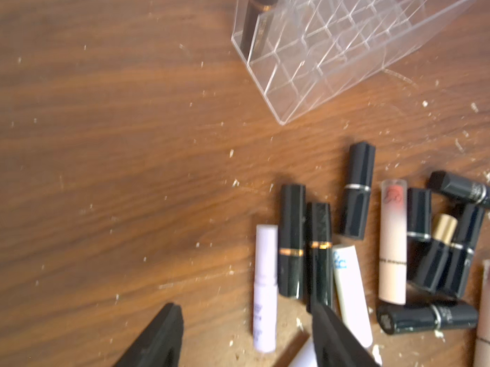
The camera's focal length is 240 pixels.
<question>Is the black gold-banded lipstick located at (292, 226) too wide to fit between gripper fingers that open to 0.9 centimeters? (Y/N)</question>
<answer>Y</answer>
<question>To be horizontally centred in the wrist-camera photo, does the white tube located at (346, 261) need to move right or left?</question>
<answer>left</answer>
